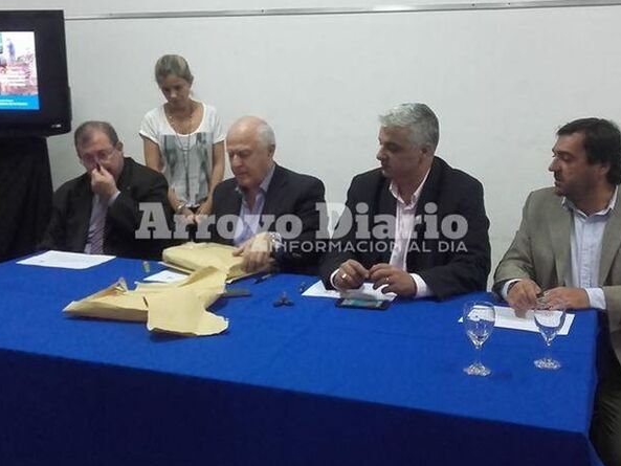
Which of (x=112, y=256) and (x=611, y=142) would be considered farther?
(x=112, y=256)

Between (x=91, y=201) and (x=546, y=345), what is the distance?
79.6 inches

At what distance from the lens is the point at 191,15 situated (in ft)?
12.2

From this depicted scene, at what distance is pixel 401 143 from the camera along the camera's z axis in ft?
7.35

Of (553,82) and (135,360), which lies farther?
(553,82)

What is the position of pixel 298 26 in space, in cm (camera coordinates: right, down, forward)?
(-6, -105, 353)

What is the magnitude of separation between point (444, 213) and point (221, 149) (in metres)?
1.65

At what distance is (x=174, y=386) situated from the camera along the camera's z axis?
147 cm

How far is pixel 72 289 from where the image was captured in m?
2.10

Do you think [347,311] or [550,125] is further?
[550,125]

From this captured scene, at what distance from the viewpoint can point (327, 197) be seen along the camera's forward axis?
3.66 m

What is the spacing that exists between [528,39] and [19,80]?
103 inches

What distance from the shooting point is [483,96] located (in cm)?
329

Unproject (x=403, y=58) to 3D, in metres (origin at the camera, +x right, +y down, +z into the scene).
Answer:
(0.45, -0.85, 3.39)

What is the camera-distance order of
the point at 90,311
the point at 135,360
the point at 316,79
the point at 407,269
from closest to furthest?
1. the point at 135,360
2. the point at 90,311
3. the point at 407,269
4. the point at 316,79

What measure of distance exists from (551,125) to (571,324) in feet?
5.56

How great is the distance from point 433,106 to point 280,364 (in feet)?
7.18

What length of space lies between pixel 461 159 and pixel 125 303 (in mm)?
2061

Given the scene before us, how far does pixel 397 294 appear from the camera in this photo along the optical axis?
1.99 meters

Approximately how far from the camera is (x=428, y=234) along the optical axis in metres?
2.29

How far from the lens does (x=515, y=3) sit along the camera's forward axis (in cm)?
317

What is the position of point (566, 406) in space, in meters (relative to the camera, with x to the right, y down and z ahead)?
(0.47, 0.32, 1.28)

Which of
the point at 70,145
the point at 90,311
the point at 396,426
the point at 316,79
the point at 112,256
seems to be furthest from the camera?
the point at 70,145
